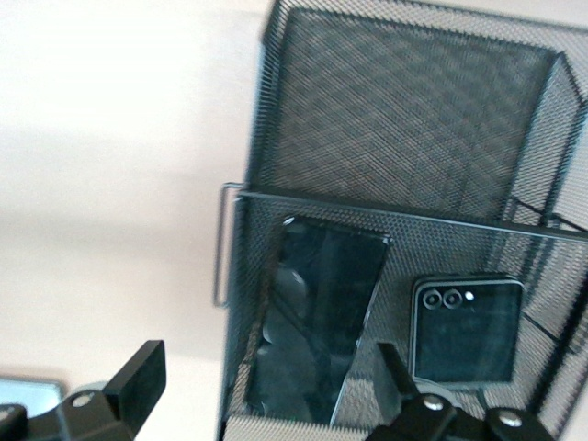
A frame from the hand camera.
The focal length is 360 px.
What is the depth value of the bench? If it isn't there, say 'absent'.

absent

Locate the slab phone with one point. If it isn't there, say 'absent'.

x=312, y=322

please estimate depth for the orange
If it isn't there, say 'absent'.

absent

Guess how far the black flip phone is from the lens. If it isn't there, say 'absent'.

About 10 inches.

What's the range from the camera to the surface at x=466, y=325?

About 10 inches.

Work out how far the surface at x=135, y=197 is from the camera's viewpoint.

About 14 inches.

